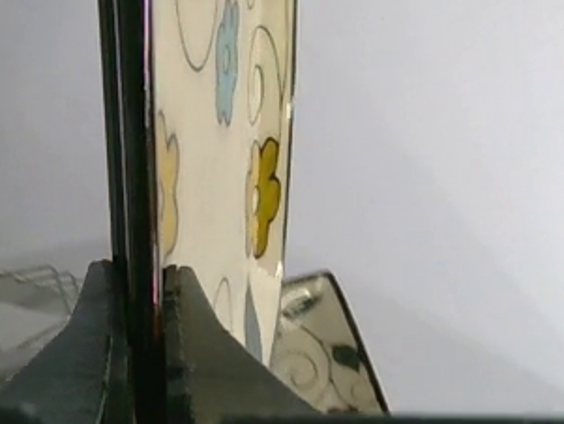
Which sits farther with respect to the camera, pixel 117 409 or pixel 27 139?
pixel 27 139

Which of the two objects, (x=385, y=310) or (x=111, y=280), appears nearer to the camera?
(x=111, y=280)

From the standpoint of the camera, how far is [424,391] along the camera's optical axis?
3.076 ft

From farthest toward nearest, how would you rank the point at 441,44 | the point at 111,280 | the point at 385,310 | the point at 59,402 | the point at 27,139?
the point at 385,310 > the point at 441,44 > the point at 27,139 > the point at 111,280 > the point at 59,402

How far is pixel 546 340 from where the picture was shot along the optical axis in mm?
941

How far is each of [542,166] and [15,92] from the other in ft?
1.74

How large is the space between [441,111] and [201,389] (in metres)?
0.67

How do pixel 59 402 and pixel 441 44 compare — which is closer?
pixel 59 402

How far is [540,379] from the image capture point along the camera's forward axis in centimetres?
97.9

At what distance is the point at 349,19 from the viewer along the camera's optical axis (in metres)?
0.65

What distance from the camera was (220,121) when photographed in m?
0.17

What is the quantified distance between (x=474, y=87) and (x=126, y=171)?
667mm

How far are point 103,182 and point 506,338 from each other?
1.736ft

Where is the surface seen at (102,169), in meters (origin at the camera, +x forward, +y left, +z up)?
(0.661, 0.167, 0.039)

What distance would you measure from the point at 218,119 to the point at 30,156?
0.52m

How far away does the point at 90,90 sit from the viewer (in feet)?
2.03

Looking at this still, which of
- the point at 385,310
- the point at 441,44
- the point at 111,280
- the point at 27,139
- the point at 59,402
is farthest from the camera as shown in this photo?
the point at 385,310

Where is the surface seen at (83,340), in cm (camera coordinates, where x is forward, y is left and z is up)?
(9.9, 2.7, -1.8)

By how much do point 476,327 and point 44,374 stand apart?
0.86 m

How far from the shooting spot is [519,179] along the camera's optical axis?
2.611 ft

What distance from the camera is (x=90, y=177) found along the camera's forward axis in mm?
662

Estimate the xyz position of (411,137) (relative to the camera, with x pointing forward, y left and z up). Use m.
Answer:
(0.734, -0.122, 0.072)

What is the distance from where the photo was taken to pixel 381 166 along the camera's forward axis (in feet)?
2.44
